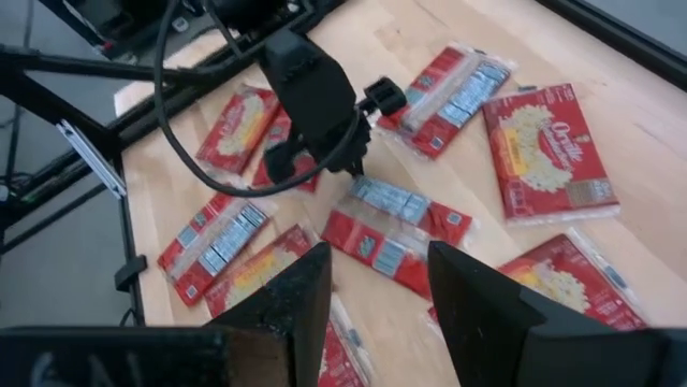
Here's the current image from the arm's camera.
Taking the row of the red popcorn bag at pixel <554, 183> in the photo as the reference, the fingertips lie below it.
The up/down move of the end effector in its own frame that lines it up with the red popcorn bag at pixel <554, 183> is 6 cm down.
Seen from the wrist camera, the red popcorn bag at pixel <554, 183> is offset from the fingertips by 21 cm to the right.
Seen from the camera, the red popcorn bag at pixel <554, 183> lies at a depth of 37 cm.
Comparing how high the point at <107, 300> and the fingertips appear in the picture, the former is lower.
